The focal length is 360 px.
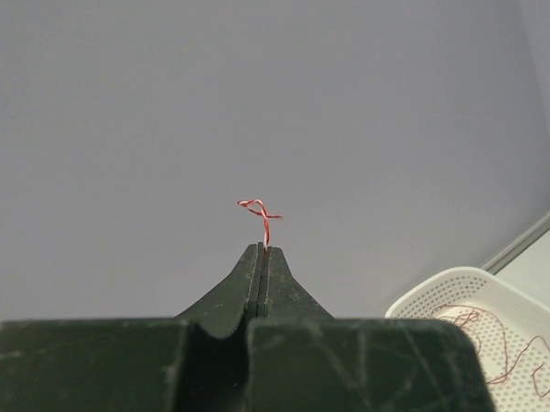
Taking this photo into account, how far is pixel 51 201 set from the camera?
1.659 feet

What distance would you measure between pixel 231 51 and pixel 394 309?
590 millimetres

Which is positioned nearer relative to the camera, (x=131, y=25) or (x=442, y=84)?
(x=131, y=25)

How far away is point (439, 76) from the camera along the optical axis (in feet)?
2.233

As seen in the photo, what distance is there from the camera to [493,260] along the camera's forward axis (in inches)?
33.25

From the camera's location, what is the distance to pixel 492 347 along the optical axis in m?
0.663

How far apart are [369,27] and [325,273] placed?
17.66 inches

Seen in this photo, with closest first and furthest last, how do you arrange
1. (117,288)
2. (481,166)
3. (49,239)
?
(49,239)
(117,288)
(481,166)

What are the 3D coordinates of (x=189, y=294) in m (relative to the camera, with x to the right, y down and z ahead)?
(-0.146, 0.150, 0.613)

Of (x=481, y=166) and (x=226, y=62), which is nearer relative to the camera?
(x=226, y=62)

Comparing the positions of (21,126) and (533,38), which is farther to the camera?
(533,38)

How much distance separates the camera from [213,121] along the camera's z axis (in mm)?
558

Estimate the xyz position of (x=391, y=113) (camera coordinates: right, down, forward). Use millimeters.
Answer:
(214, -171, 664)

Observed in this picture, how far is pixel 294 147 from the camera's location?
61.6 cm

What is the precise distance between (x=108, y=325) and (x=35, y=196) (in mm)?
559

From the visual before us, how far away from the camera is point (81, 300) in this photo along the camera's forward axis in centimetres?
55.3

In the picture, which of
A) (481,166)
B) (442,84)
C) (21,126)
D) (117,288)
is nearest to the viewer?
(21,126)

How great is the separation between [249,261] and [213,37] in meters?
0.490

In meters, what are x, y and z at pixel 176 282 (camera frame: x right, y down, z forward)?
(-0.164, 0.127, 0.600)

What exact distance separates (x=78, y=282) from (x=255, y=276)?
0.535 m

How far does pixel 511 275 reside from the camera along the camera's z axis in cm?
78.2

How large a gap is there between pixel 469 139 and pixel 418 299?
0.352 m

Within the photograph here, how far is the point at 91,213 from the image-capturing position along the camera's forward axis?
528 millimetres
